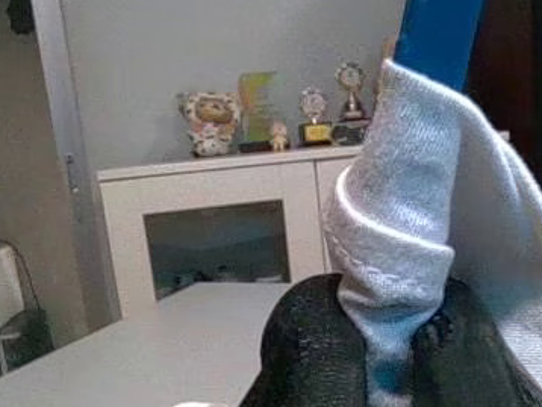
In this picture, how far from the camera is the spot at pixel (327,330)?
a) 4.9 centimeters
b) 3.2 centimeters
c) 2.0 centimeters
d) 7.5 centimeters
d
the depth at the spot at pixel (497,195)?
a) 13.7 centimeters
b) 24.6 centimeters
c) 7.6 centimeters
c
Using depth, how far is the spot at pixel (521,327) from the spot at pixel (497,195)?
a) 3.3 centimeters
b) 2.1 centimeters
b
If I'm looking through this camera, how far away is the spot at pixel (521,327)?
a) 8.3 centimeters
b) 4.3 centimeters
a
What's the camera depth reading for the spot at pixel (451,224)?
a) 7.9 centimeters
b) 5.6 centimeters
c) 11.1 centimeters
d) 4.0 centimeters
a
Please tell me the depth of the spot at pixel (470,32) as seen from the camera.
a) 10.1 centimeters
b) 3.6 centimeters
c) 7.2 centimeters
d) 5.1 centimeters
c
How far is the spot at pixel (513,209) from where the picture was taken?
a) 7.7 centimeters
b) 25.7 centimeters
c) 14.1 centimeters
a
